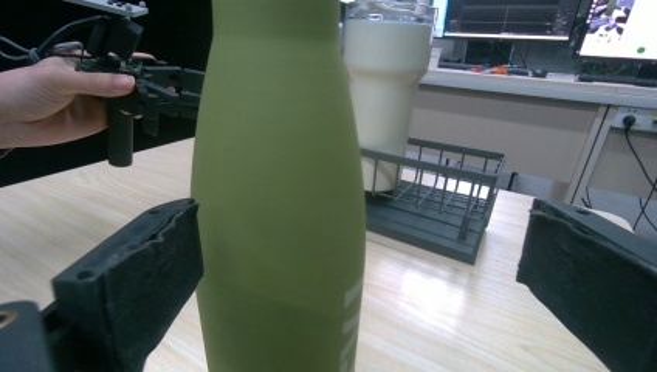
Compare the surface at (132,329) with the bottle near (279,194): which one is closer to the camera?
the surface at (132,329)
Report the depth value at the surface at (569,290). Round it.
0.08 m
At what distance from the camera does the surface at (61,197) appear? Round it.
0.45 m
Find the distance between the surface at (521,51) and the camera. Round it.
1.85 m
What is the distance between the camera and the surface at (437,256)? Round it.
0.38 m
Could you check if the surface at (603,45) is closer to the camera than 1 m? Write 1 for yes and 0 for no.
0
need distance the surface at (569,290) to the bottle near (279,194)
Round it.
0.07 m
